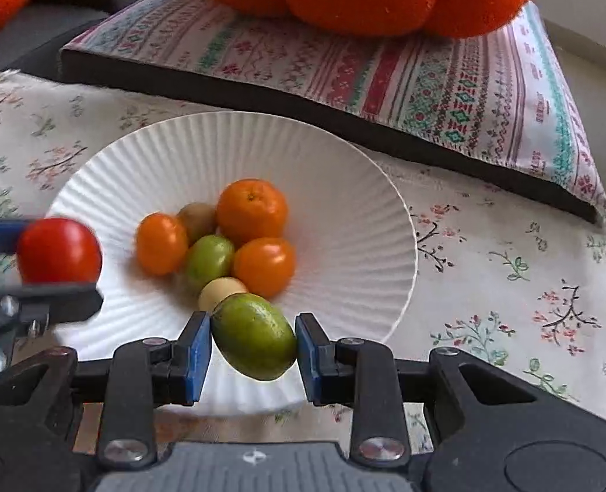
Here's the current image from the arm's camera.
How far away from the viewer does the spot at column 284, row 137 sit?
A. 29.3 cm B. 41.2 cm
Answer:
A
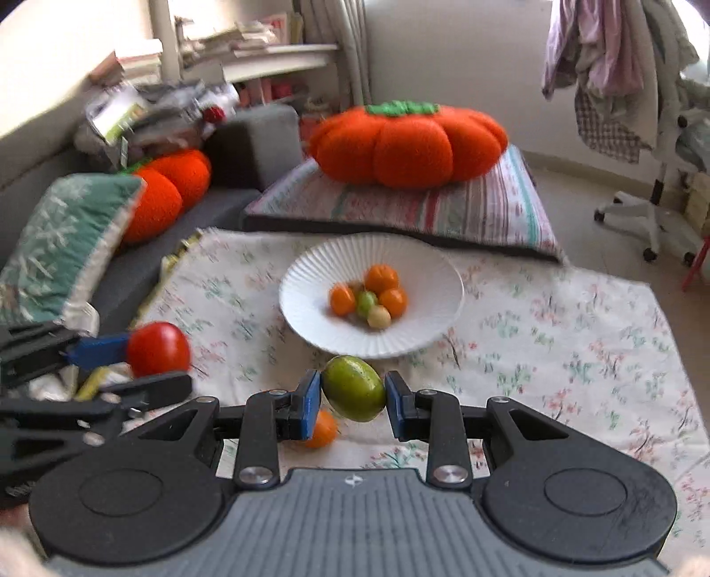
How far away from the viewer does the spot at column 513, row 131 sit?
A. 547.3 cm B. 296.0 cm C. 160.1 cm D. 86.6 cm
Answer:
C
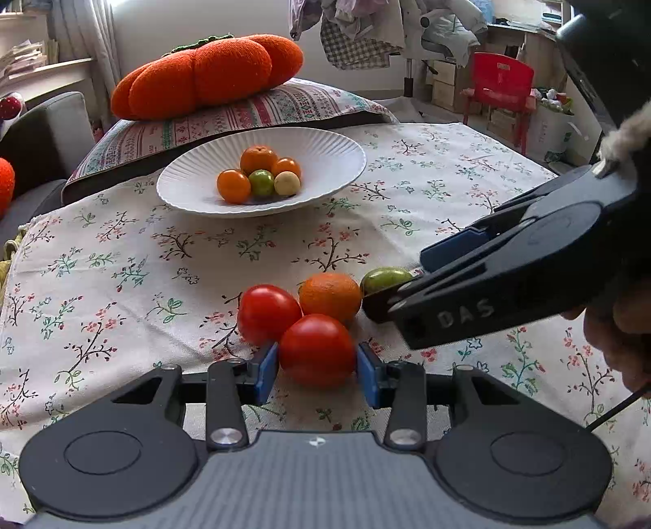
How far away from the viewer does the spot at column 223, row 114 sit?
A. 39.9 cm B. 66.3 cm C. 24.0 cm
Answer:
A
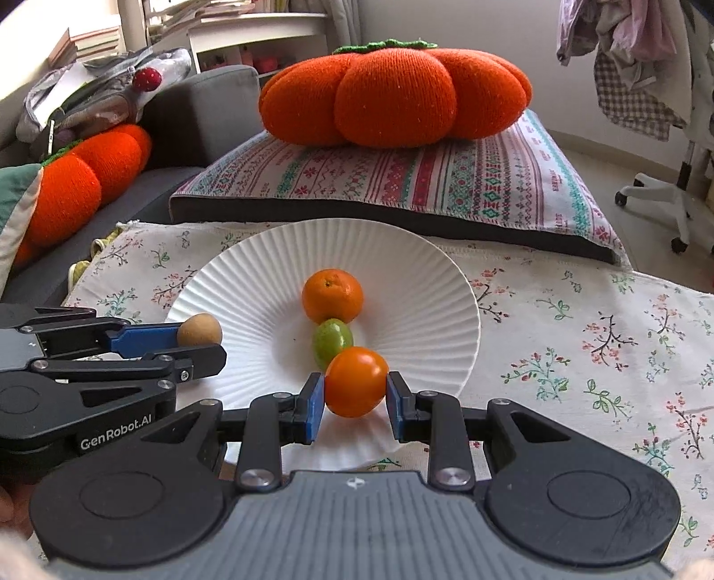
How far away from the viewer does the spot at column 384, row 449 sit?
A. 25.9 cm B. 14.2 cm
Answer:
B
